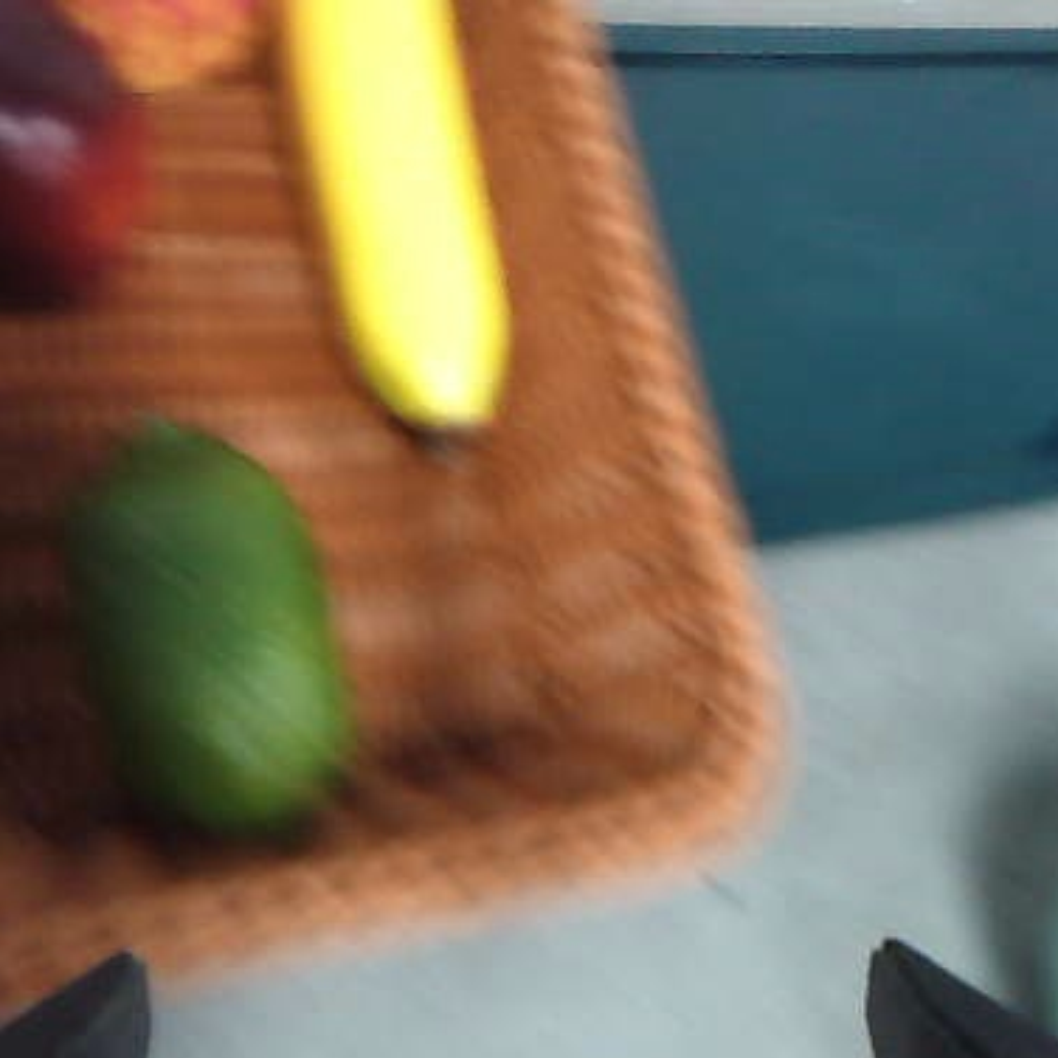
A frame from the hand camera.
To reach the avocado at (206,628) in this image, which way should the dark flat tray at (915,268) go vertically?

Down

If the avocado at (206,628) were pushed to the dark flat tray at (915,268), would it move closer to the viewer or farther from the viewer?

Farther

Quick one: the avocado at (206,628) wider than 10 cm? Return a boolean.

False

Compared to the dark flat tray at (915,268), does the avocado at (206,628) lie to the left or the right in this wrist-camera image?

Left

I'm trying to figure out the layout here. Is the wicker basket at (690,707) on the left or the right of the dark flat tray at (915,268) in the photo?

Left

